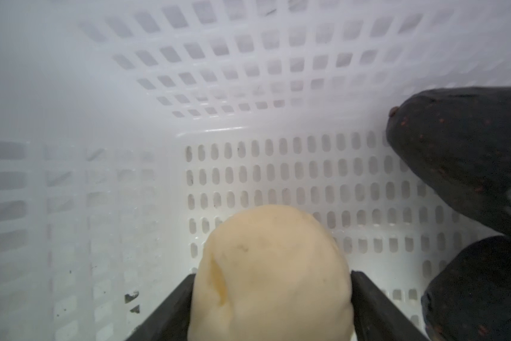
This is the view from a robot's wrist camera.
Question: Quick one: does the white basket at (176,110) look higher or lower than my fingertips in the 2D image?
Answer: The white basket at (176,110) is higher in the 2D image.

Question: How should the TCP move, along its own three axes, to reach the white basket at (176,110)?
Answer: Shift 0.057 m left, 0.062 m up and 0.062 m forward.

